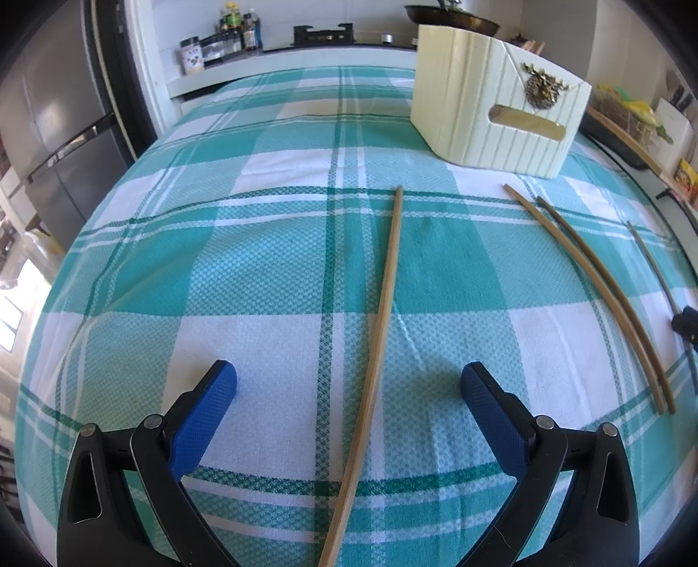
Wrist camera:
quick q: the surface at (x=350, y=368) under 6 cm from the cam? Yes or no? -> no
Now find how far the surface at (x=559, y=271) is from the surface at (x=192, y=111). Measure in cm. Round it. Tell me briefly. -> roughly 58 cm
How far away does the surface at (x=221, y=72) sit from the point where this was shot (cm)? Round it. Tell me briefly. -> Looks like 44 cm.
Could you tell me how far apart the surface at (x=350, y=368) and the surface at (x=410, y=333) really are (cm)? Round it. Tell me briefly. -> The distance is about 3 cm.
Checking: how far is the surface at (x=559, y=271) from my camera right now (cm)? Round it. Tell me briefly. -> That's 14 cm.
